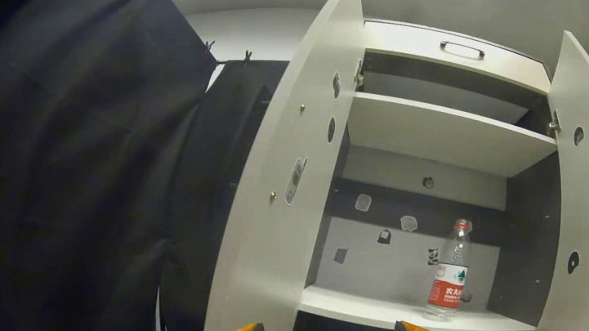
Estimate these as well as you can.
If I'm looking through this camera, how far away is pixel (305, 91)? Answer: around 250mm
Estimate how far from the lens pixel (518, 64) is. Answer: around 433mm
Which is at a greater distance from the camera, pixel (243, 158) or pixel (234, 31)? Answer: pixel (234, 31)
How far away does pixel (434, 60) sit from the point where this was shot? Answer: around 494mm
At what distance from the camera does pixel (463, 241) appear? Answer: around 393mm
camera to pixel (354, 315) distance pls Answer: around 343mm
